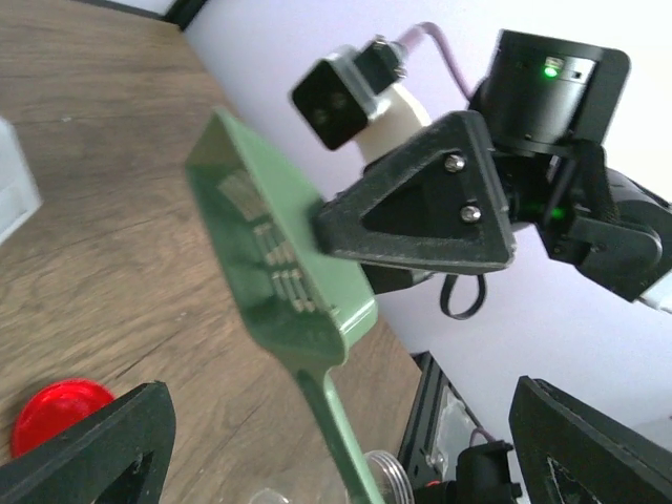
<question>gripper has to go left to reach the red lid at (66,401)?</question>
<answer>yes</answer>
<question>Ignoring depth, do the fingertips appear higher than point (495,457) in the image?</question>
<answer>Yes.</answer>
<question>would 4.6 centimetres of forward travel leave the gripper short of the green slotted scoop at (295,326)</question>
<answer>yes</answer>
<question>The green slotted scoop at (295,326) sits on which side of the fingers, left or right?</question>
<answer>Left, as far as I can tell.</answer>
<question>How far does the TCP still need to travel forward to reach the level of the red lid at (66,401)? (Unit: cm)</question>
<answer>14 centimetres more.</answer>
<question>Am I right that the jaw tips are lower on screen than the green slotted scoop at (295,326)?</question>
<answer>Yes.</answer>
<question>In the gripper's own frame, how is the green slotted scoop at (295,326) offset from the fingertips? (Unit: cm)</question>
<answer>Move the gripper 2 centimetres left, 3 centimetres down and 8 centimetres forward.</answer>
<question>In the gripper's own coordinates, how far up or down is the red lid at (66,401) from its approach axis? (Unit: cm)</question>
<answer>The TCP, moving up or down in the tool frame to center on the red lid at (66,401), needs to go 14 centimetres down.</answer>
